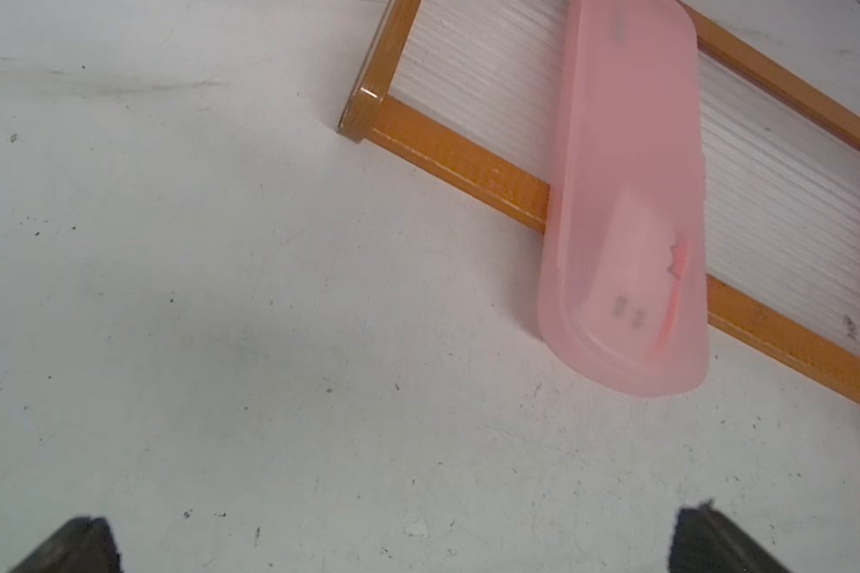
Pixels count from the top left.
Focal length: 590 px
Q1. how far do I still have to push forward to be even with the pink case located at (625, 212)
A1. 0.165 m from the fingertips.

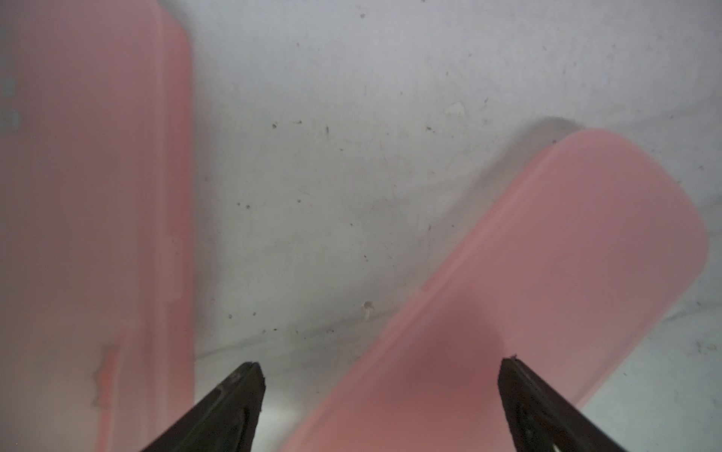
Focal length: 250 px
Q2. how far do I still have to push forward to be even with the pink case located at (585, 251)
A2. 0.031 m from the fingertips.

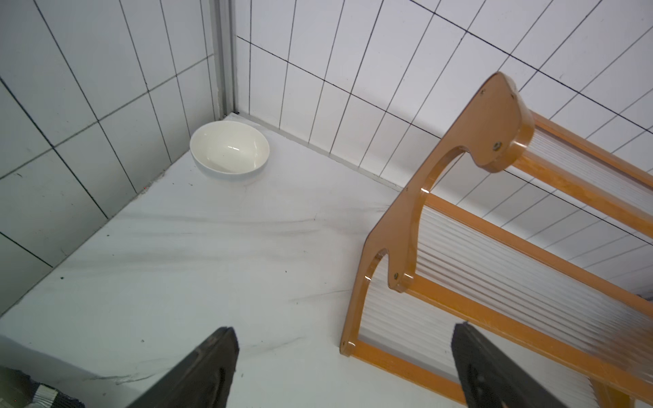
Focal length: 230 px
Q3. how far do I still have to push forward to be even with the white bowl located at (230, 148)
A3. 0.384 m from the fingertips.

